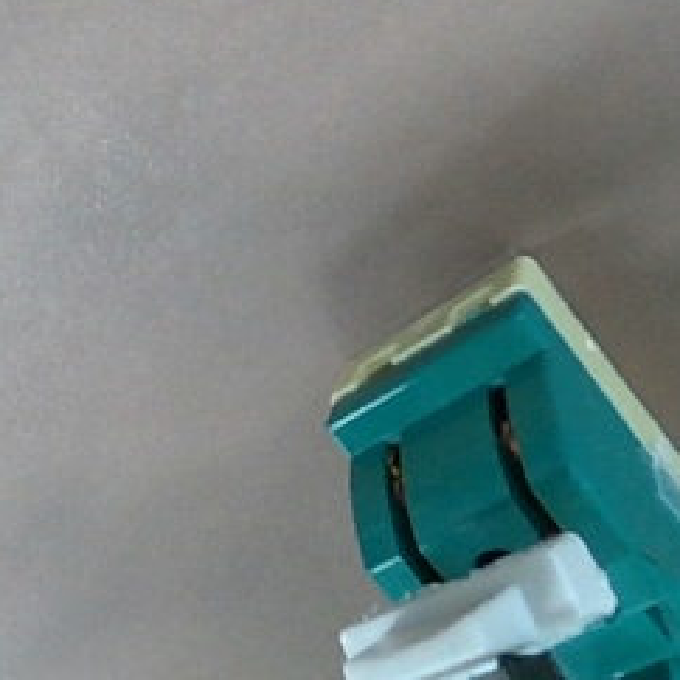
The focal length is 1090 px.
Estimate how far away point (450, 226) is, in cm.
20.2
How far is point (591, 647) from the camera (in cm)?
18.7
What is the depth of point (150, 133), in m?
0.213
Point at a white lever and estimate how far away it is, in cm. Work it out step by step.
Position in the image: (473, 622)
Edges: (347, 678), (604, 571)
Size in the image = √((604 − 347)² + (678 − 571)²) = 278 px
Real size ≈ 4.1 cm
Depth = focal length × real size ÷ size in the image = 1090 × 4.1 ÷ 278 = 16.1 cm
